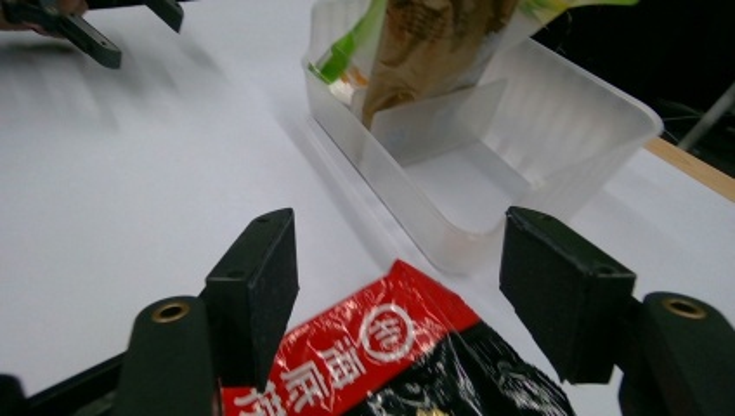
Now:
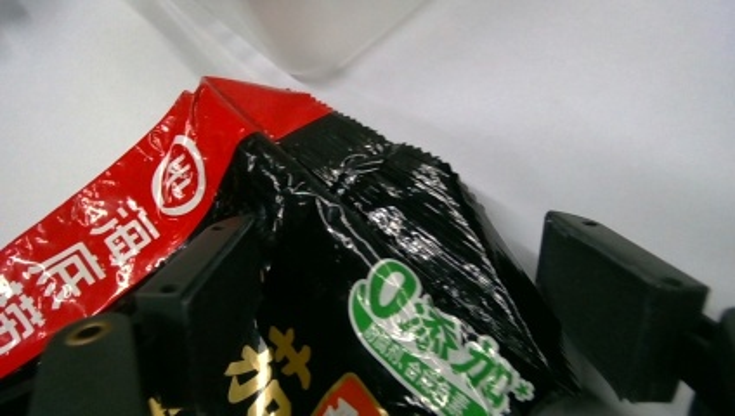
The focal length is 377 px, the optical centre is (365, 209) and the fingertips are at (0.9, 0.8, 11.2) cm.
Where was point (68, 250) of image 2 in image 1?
[306, 365]
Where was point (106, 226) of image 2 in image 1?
[328, 352]
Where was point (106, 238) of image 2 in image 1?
[328, 362]
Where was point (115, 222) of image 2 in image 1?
[334, 351]
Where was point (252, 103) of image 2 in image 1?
[436, 296]
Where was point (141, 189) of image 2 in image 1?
[352, 331]
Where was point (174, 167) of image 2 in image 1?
[383, 323]
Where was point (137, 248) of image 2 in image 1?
[350, 378]
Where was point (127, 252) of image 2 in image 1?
[343, 378]
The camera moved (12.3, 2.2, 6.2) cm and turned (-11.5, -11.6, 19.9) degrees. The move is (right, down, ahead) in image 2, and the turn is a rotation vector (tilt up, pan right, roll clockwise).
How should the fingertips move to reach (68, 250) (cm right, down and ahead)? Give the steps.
Same point in image 1: (306, 365)
Lens distortion: small
Without the rotation = (306, 365) rotated by (11.5, 11.6, -19.9) degrees = (423, 281)
Shift in x = 423 - 68 = 355 px
Pixels from centre = 423 - 365 = 58 px
Depth = (focal length * move right - pixels from centre * move ahead) / shift = (377 * 12.3 - 58 * 6.2) / 355 = (4637.1 - 359.6) / 355 = 4277.5 / 355 = 12.0 cm
Right of the camera = (x - centre x) * depth / focal length = (68 - 365) * 12.0 / 377 = -9.5 cm
Down from the camera = (y - centre y) * depth / focal length = (250 - 209) * 12.0 / 377 = 1.3 cm
Offset = (right, down, depth) - fingertips = (-9.5, 1.3, 12.0) - (0.9, 0.8, 11.2) = (-10.4, 0.5, 0.8) cm
Would closing now pinch that exact spot? no
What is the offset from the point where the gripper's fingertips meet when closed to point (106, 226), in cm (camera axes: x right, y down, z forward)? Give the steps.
Same point in image 1: (328, 352)
Lens distortion: small
Without the rotation = (328, 352) rotated by (11.5, 11.6, -19.9) degrees = (439, 264)
Shift in x = 439 - 106 = 333 px
Pixels from centre = 439 - 365 = 74 px
Depth = (focal length * move right - pixels from centre * move ahead) / shift = (377 * 12.3 - 74 * 6.2) / 333 = (4637.1 - 458.8) / 333 = 4178.3 / 333 = 12.5 cm
Right of the camera = (x - centre x) * depth / focal length = (106 - 365) * 12.5 / 377 = -8.6 cm
Down from the camera = (y - centre y) * depth / focal length = (226 - 209) * 12.5 / 377 = 0.6 cm
Offset = (right, down, depth) - fingertips = (-8.6, 0.6, 12.5) - (0.9, 0.8, 11.2) = (-9.5, -0.2, 1.3) cm
Would closing now pinch that exact spot? no
